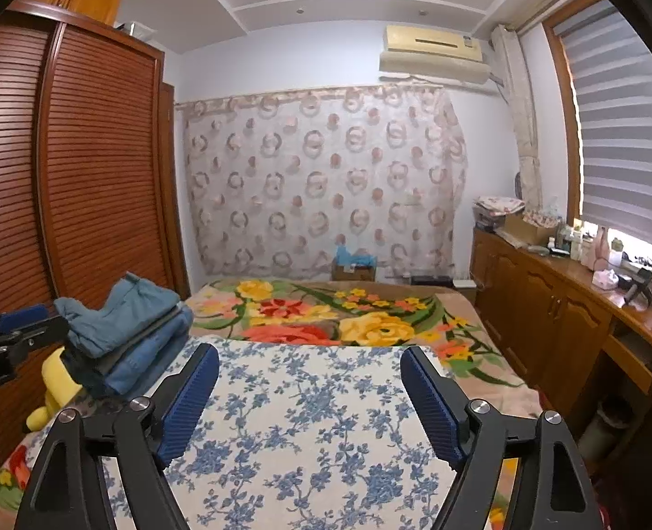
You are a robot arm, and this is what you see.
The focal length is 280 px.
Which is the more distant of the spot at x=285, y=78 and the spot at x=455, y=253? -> the spot at x=455, y=253
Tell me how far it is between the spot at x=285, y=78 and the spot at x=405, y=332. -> about 2.05 m
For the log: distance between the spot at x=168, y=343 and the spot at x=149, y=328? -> about 0.08 m
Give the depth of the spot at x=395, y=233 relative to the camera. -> about 2.17 m
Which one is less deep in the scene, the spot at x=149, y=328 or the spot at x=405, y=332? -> the spot at x=149, y=328
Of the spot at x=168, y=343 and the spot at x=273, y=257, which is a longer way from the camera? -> the spot at x=273, y=257
